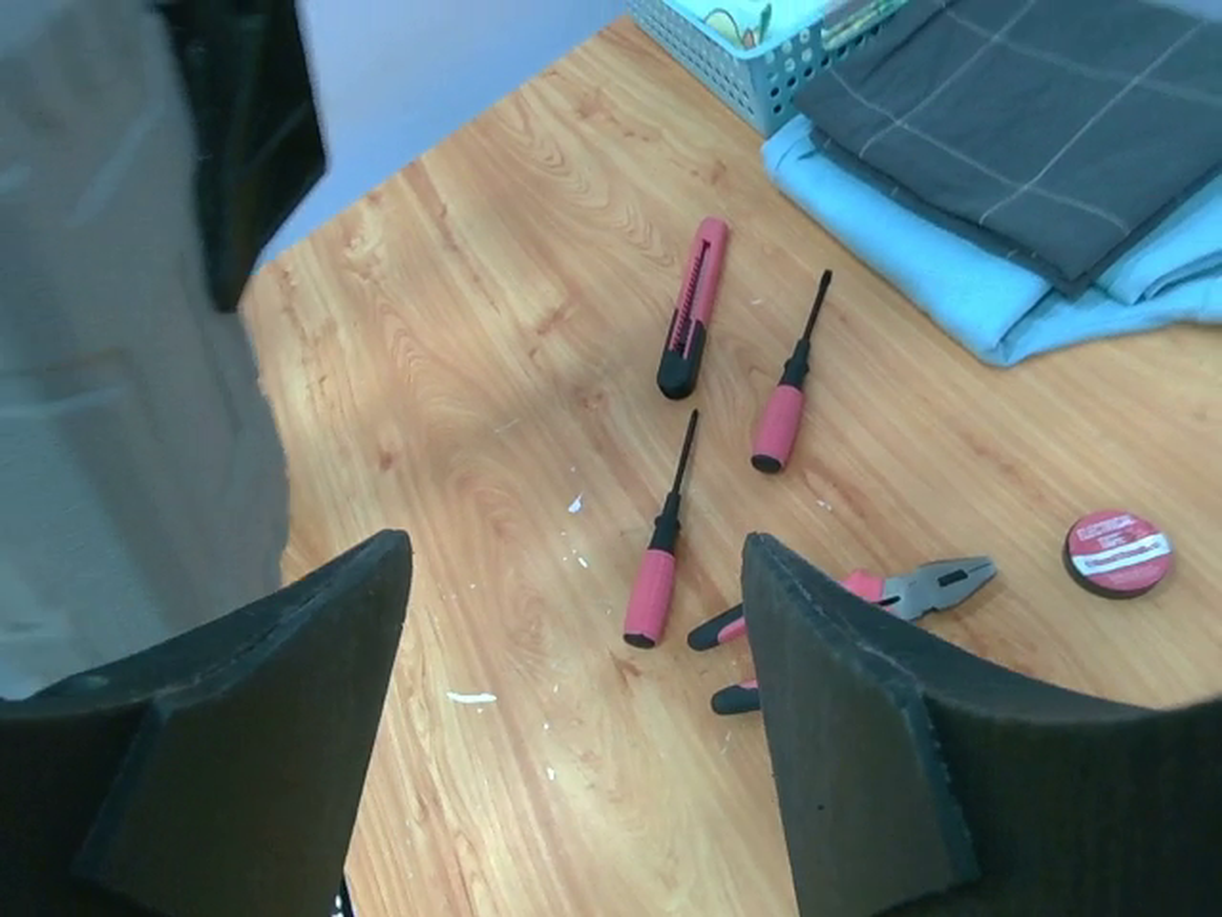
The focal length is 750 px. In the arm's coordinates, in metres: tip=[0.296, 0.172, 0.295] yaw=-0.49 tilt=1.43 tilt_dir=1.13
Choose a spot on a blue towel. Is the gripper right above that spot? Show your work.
Blue towel: at (990, 304)
Going straight down, the gripper lands at: (769, 770)
Offset right in the image ≈ 0.160 m
Offset up in the image ≈ 0.238 m
Image right, in the arm's axes = (cos(yaw), sin(yaw)) = (cos(-0.49), sin(-0.49)) = (0.882, -0.471)
Image up, in the arm's axes = (-sin(yaw), cos(yaw)) = (0.471, 0.882)
Move = offset right * image right + offset up * image up = 0.160 * (0.882, -0.471) + 0.238 * (0.471, 0.882) = (0.253, 0.135) m
Target = tip + move = (0.296, 0.172) + (0.253, 0.135) = (0.549, 0.307) m
Distance to move = sqrt(0.253^2 + 0.135^2) = 0.287 m
Lined up (within 0.02 m)? 0.287 >= 0.02, so no
